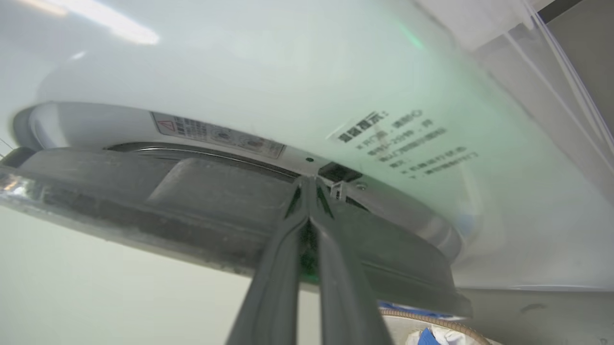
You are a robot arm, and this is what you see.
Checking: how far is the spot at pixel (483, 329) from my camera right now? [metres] 0.436
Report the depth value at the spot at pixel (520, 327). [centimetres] 39.6
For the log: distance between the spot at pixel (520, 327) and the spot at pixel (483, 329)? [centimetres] 6.2
